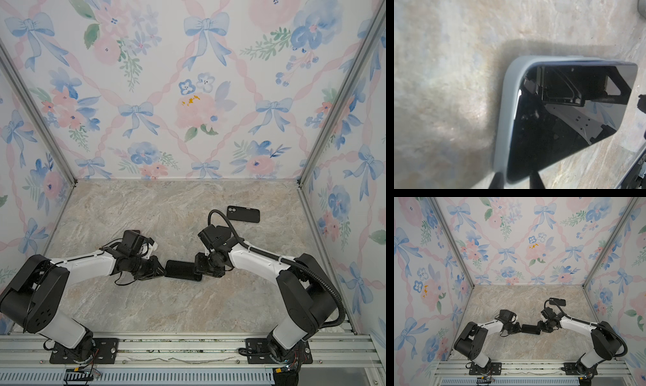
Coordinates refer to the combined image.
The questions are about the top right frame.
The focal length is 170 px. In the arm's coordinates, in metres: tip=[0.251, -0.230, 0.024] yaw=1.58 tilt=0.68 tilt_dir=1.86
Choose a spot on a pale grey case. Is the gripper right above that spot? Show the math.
Pale grey case: at (501, 124)
Going straight down, the gripper lands at: (510, 177)
Offset right in the image ≈ -0.002 m
Offset up in the image ≈ 0.029 m
Image right, in the arm's axes = (cos(yaw), sin(yaw)) = (cos(1.58), sin(1.58)) = (-0.009, 1.000)
Image up, in the arm's axes = (-sin(yaw), cos(yaw)) = (-1.000, -0.009)
Move = offset right × image right + offset up × image up = -0.002 × (-0.009, 1.000) + 0.029 × (-1.000, -0.009) = (-0.029, -0.002) m
New position = tip + move = (0.251, -0.230) + (-0.029, -0.002) = (0.222, -0.232) m
Distance to move = √((-0.029)² + (-0.002)²) = 0.029 m
Lined up (within 0.02 m)? 0.029 ≥ 0.02, so no
